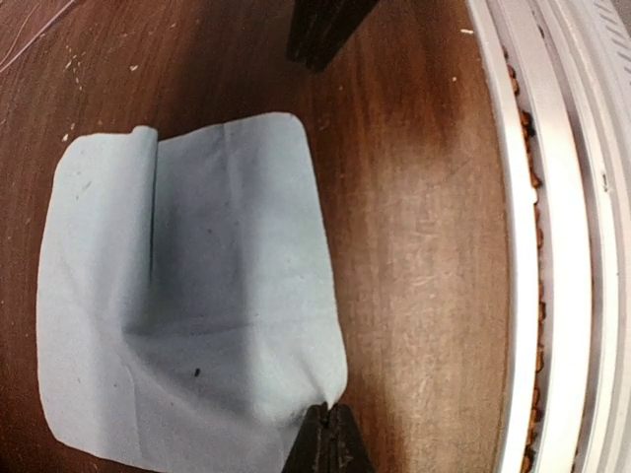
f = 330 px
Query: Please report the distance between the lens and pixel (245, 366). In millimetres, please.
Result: That's 100mm.
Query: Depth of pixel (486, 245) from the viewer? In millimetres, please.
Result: Around 108mm.
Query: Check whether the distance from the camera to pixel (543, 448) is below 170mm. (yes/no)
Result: Yes
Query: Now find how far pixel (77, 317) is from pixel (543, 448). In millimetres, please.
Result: Close to 190mm.
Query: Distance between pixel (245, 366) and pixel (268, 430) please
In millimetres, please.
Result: Close to 23mm.
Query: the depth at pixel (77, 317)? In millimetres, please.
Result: About 101mm.
